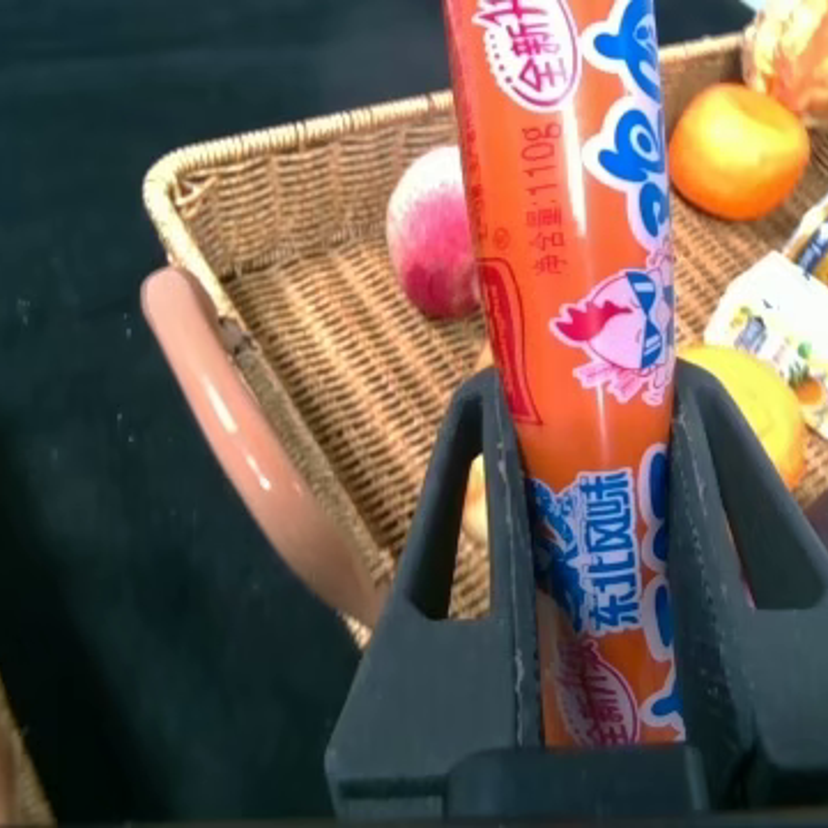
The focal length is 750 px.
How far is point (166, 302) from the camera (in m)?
0.18
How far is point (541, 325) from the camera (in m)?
0.10
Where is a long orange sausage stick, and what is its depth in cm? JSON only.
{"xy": [571, 254], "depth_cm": 9.5}
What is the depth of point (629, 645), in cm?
11.0
